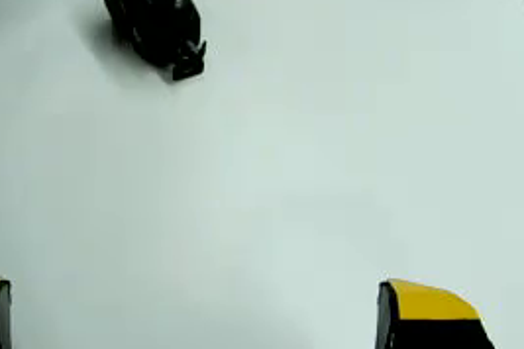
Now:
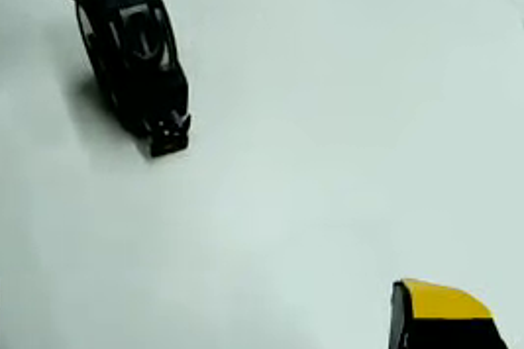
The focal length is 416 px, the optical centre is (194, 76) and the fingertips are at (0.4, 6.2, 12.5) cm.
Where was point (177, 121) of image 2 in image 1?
[192, 49]
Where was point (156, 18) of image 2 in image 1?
out of view
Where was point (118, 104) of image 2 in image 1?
[140, 39]
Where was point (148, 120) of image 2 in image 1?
[168, 49]
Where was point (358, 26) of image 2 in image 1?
out of view
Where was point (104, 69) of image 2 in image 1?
[125, 10]
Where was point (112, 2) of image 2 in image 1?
out of view
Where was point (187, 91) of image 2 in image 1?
[199, 23]
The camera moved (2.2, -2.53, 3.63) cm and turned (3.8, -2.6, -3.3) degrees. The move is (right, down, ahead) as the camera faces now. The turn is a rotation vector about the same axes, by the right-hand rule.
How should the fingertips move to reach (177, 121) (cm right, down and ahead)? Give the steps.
In image 1: (192, 49)
Lens distortion: small
Without the rotation = (192, 49) rotated by (-3.8, 2.6, 3.3) degrees = (212, 77)
Shift in y = 77 - 121 = -44 px
Pixels from centre = 77 - 76 = 1 px
Depth = (focal length * move down - pixels from centre * move ahead) / shift = (416 * (-2.53) - 1 * 3.63) / (-44) = (-1052.48 - 3.63) / (-44) = -1056.11 / (-44) = 24.0 cm
Right of the camera = (x - centre x) * depth / focal length = (177 - 194) * 24.0 / 416 = -1.0 cm
Down from the camera = (y - centre y) * depth / focal length = (121 - 76) * 24.0 / 416 = 2.6 cm
From the fingertips = (right, down, depth) - fingertips = (-1.0, 2.6, 24.0) - (0.4, 6.2, 12.5) = (-1.4, -3.6, 11.5) cm
Would the fingertips close on that exact spot? no
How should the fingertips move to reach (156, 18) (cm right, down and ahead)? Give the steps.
In image 1: out of view, so can't triangulate
Depth by eye ≈ 23.2 cm
Right of the camera = (x - centre x) * depth / focal length = (156 - 194) * 23.2 / 416 = -2.1 cm
Down from the camera = (y - centre y) * depth / focal length = (18 - 76) * 23.2 / 416 = -3.2 cm
From the fingertips = (right, down, depth) - fingertips = (-2.1, -3.2, 23.2) - (0.4, 6.2, 12.5) = (-2.5, -9.4, 10.7) cm
Would the fingertips close on that exact spot? no
